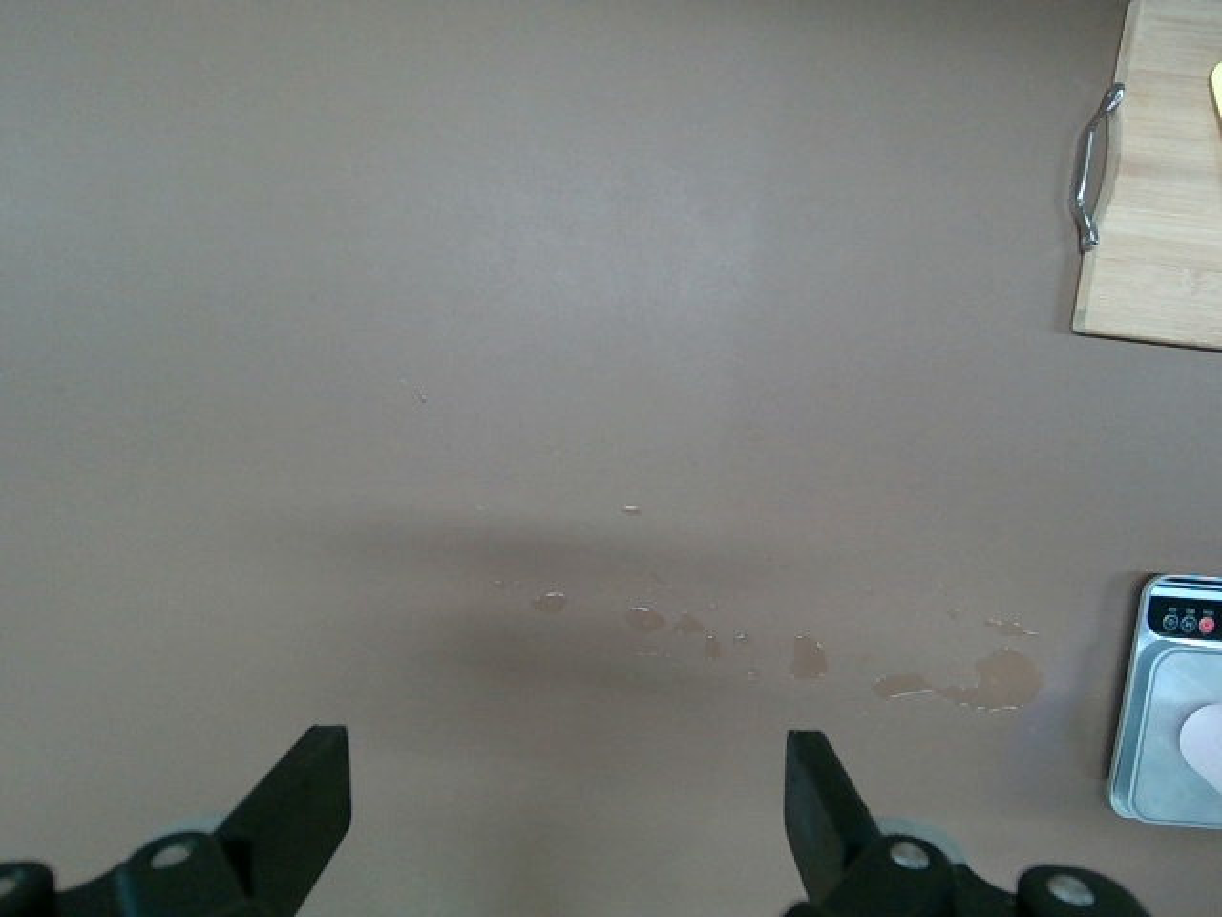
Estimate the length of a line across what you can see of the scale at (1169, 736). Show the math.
Physical size ≈ 19.5 cm
Opposite edges: (1165, 575), (1165, 824)
Size in the image = 824 - 575 = 249 px
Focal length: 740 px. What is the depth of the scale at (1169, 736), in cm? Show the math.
Depth = focal length * physical size / size in the image = 740 * 19.5 / 249 = 58.0 cm
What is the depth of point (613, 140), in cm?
53.3
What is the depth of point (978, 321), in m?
0.557
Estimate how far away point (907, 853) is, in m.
0.103
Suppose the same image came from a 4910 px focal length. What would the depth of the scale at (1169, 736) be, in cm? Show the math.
Depth = focal length * physical size / size in the image = 4910 * 19.5 / 249 = 384.5 cm
